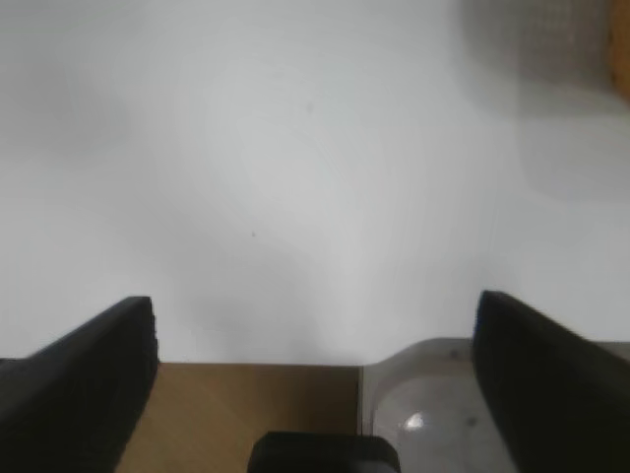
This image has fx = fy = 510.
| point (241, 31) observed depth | 0.324 m |
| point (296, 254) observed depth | 0.347 m |
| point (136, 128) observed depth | 0.336 m |
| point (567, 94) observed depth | 0.326 m |
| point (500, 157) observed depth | 0.333 m |
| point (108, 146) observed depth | 0.339 m |
